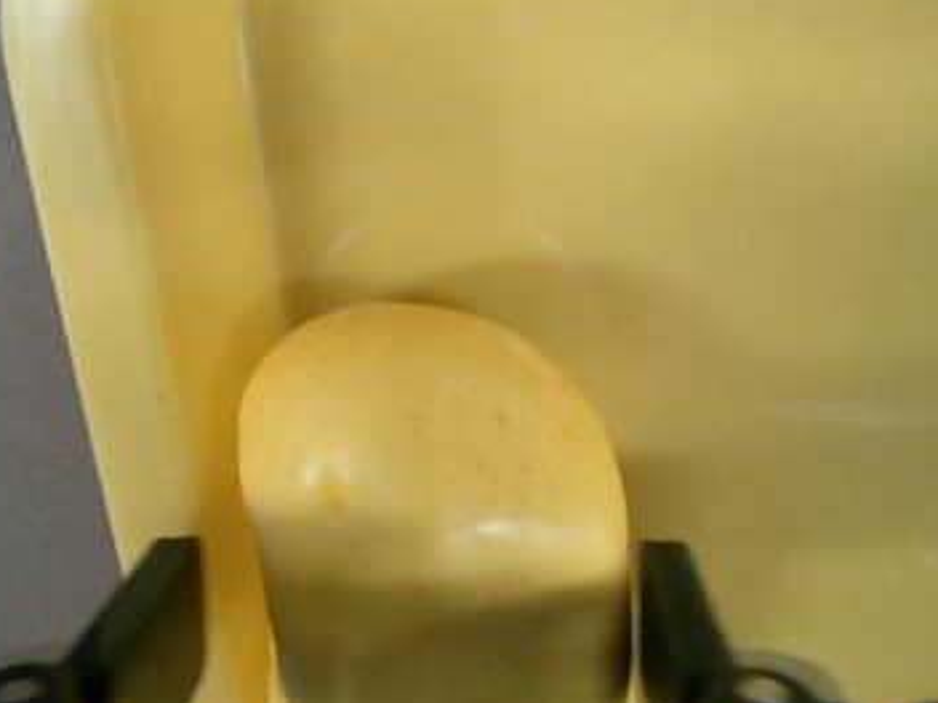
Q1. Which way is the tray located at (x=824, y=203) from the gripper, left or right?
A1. Right

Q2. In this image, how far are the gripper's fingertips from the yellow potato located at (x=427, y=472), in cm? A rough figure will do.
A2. 4 cm

